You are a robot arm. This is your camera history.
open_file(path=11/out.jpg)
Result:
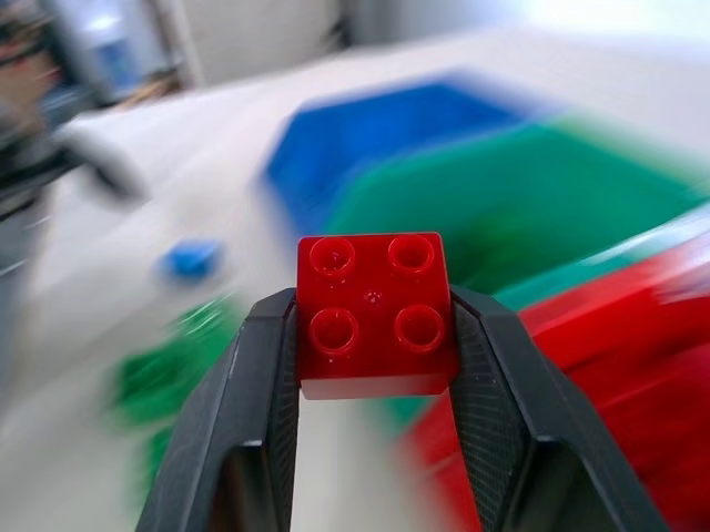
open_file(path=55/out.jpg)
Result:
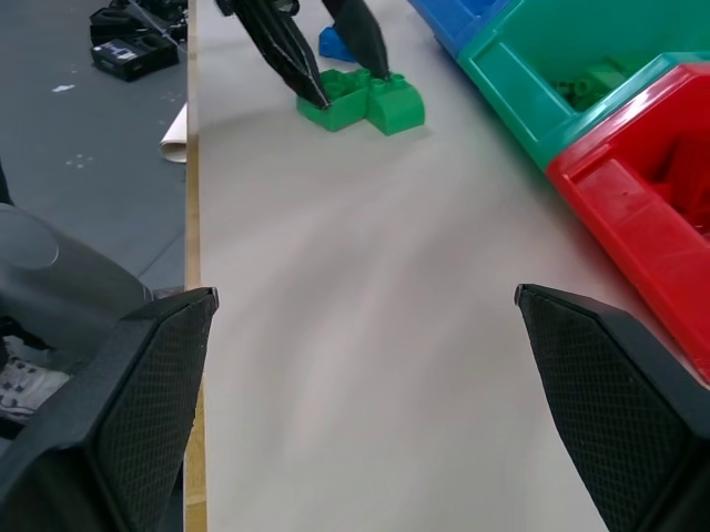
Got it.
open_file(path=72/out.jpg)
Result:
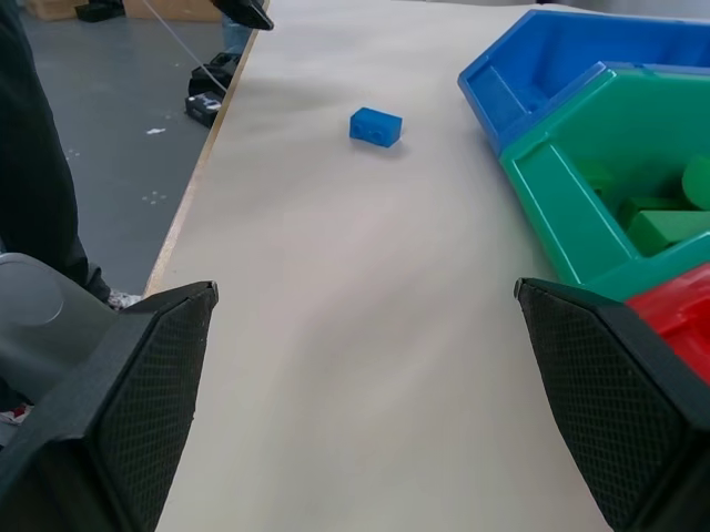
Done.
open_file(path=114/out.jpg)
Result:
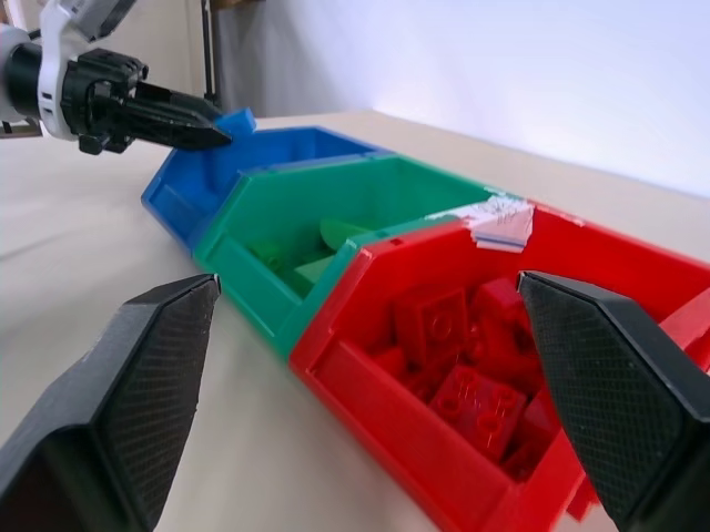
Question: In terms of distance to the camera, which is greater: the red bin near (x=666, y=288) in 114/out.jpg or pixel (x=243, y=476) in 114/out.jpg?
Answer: the red bin near (x=666, y=288) in 114/out.jpg

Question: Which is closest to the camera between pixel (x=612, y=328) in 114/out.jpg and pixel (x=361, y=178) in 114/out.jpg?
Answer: pixel (x=612, y=328) in 114/out.jpg

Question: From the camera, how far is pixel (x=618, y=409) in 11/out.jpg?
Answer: roughly 5.9 in

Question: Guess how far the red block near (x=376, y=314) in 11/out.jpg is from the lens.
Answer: roughly 3.5 in

